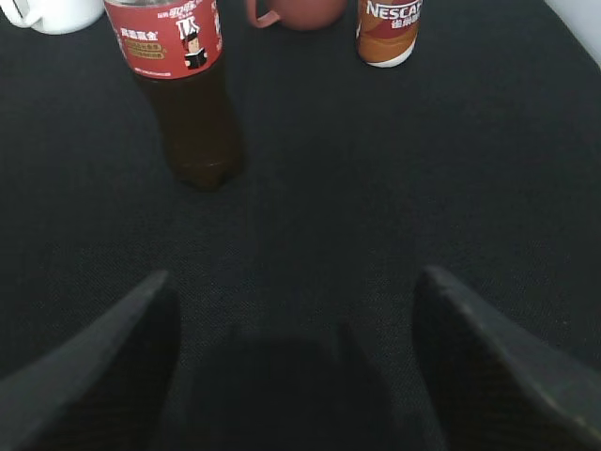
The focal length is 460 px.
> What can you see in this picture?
A dark tabletop with a bottle of dark liquid with a red label, a white cup, a pinkish-red mug and a brown Nescafe can along the far side, with two blurry dark gripper fingers in the foreground.
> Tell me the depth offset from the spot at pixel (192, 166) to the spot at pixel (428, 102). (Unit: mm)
Roughly 53 millimeters.
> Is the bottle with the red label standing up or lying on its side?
Standing upright
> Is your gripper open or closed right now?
The gripper is open.
